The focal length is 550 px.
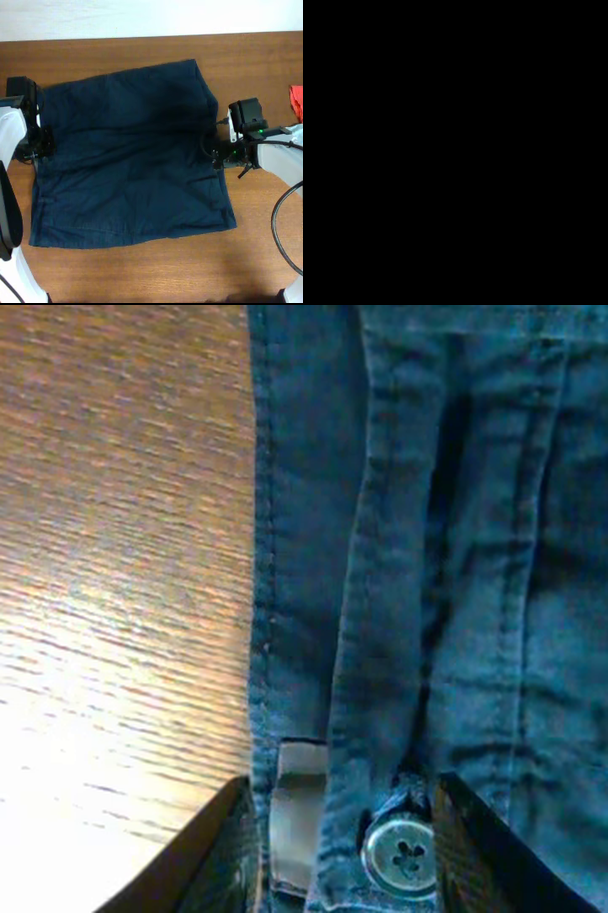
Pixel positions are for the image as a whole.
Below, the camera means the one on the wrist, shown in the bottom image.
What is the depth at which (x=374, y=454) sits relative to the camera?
9.5 cm

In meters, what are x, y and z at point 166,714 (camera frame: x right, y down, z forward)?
(-0.030, 0.023, 0.122)

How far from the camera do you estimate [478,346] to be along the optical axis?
0.089 metres

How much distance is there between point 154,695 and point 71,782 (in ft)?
0.109

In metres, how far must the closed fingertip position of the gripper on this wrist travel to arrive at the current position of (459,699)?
0.031

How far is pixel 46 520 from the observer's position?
112mm

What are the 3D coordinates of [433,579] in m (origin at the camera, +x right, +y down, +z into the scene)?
(0.024, -0.006, 0.102)

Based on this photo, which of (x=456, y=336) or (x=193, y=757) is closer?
(x=456, y=336)

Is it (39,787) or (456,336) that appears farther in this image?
(39,787)

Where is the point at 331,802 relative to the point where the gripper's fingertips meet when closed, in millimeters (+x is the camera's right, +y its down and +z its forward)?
(-1, 5, 16)

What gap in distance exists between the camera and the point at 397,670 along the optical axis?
0.105 m

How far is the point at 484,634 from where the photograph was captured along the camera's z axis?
0.334ft

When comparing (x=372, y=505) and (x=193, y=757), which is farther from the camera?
(x=193, y=757)

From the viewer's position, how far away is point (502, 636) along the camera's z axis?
0.101 meters

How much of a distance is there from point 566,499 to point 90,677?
10.3cm

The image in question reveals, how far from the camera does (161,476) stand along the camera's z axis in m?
0.105

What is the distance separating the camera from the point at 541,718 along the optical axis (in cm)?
10.5

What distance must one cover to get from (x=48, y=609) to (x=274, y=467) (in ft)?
0.187

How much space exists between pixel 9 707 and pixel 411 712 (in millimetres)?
90

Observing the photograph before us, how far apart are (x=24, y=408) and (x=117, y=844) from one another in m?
0.100

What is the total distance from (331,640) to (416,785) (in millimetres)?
35

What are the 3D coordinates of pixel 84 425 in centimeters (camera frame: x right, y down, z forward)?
(-4.0, -3.4, 10.4)

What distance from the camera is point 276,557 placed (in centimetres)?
10.6

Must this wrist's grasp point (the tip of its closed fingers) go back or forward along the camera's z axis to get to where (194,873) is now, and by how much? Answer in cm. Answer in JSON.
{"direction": "back", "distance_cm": 3.1}

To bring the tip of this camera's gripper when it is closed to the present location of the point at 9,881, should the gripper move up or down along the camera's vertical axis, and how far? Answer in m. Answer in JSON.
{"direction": "down", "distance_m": 0.037}
